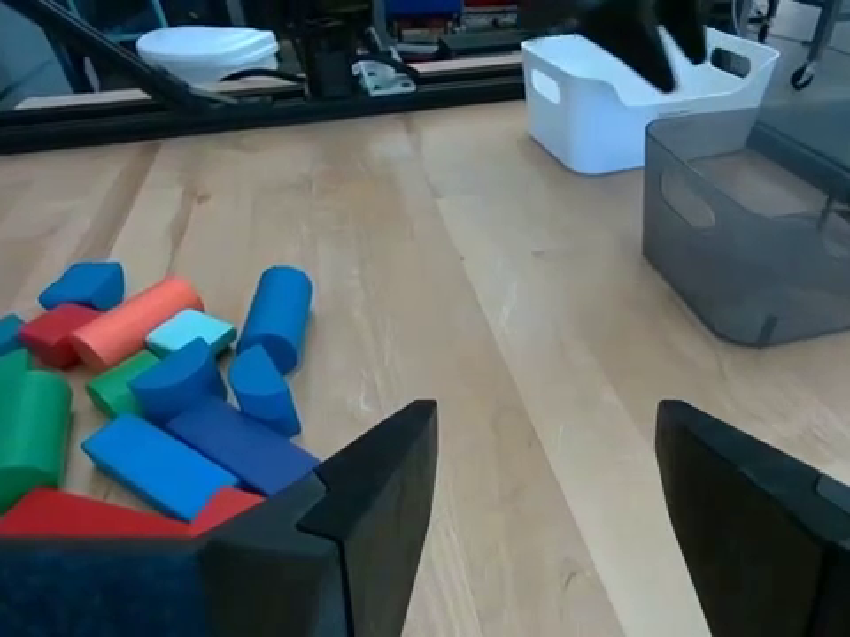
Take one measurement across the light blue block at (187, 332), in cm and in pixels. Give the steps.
Actual span ≈ 4.4 cm
Edge pixels: (151, 332), (234, 332)
Apparent span = 234 − 151 = 83 px
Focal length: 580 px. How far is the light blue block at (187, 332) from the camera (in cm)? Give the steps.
Distance from the camera = focal length × actual span / apparent span = 580 × 4.4 / 83 = 30.7 cm
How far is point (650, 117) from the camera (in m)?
0.46
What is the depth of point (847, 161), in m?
0.42
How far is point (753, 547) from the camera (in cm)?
7.2
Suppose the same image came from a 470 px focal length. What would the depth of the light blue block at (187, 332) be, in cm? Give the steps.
Distance from the camera = focal length × actual span / apparent span = 470 × 4.4 / 83 = 24.9 cm
